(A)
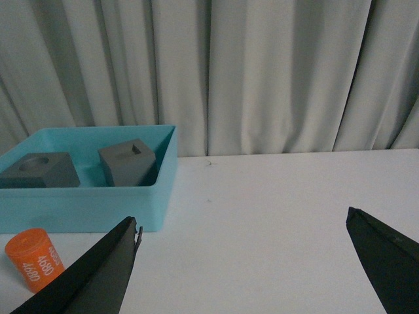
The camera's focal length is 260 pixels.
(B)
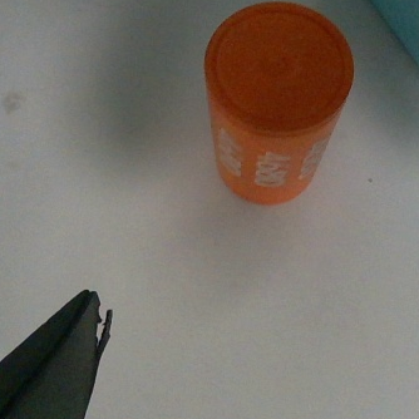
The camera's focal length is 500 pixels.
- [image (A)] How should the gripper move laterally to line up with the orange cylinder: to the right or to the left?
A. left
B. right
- A
